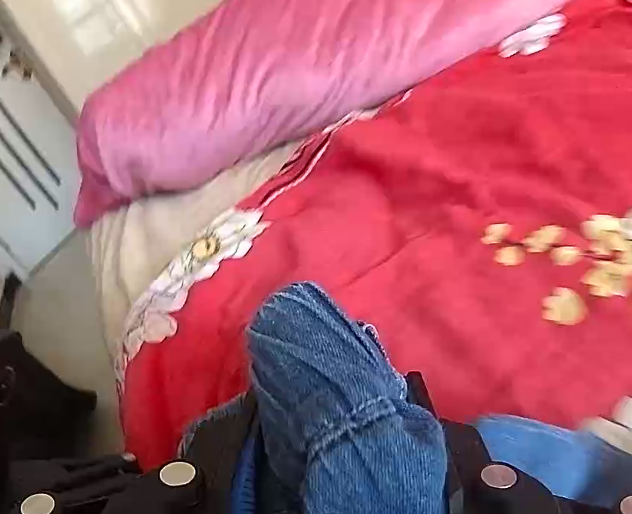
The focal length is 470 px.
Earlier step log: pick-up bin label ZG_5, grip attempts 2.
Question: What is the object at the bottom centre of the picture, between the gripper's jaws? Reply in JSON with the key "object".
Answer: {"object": "folded blue denim"}

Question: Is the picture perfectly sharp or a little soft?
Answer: a little soft

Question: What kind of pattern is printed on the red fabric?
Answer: pale flowers

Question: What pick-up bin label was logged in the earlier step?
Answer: The pick-up bin label was ZG_5.

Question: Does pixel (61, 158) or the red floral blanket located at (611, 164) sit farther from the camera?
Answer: Of pixel (61, 158) and the red floral blanket located at (611, 164), the one sitting further away is pixel (61, 158).

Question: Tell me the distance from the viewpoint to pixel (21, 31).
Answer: The camera sees pixel (21, 31) at a depth of 1620 mm.

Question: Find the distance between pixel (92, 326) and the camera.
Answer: The depth of pixel (92, 326) is 1606 mm.

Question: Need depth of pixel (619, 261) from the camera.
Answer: Pixel (619, 261) is at a depth of 223 mm.

